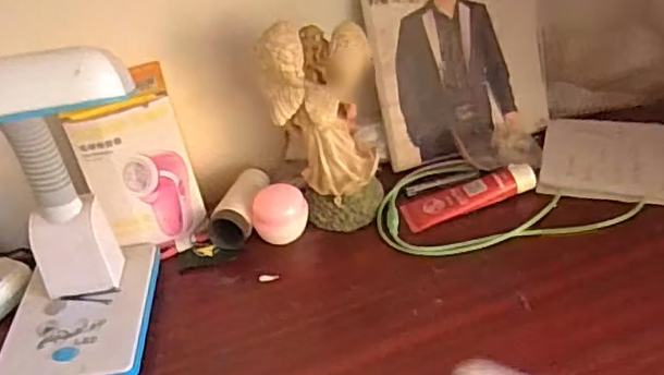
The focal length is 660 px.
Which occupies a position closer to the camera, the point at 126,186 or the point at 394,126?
the point at 126,186

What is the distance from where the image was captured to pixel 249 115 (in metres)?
0.745

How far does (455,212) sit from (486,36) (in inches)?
8.09

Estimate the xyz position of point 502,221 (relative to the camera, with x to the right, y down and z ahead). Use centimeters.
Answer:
(17.3, 3.5, 67.5)

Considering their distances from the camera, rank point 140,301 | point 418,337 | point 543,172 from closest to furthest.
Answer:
point 418,337, point 140,301, point 543,172

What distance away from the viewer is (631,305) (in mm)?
567

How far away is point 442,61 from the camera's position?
73.0 centimetres

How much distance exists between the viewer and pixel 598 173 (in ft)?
2.336

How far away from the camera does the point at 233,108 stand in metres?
0.739

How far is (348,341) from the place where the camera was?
0.581 m

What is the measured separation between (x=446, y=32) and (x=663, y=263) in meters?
0.319

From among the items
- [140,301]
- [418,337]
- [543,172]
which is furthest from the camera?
[543,172]

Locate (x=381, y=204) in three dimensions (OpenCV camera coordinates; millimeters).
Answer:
(52, 18, 698)

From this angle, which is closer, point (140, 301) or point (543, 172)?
point (140, 301)

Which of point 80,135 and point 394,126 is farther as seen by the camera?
point 394,126

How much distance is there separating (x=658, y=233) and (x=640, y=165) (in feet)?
0.386

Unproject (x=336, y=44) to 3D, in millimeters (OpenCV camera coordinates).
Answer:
(4, -130, 603)

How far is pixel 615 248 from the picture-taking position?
0.617 m

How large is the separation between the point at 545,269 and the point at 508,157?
164mm

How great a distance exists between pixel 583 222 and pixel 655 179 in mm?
105

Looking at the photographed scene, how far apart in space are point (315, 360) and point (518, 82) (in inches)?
15.80

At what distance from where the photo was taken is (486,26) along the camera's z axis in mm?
735

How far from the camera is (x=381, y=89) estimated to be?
724 mm
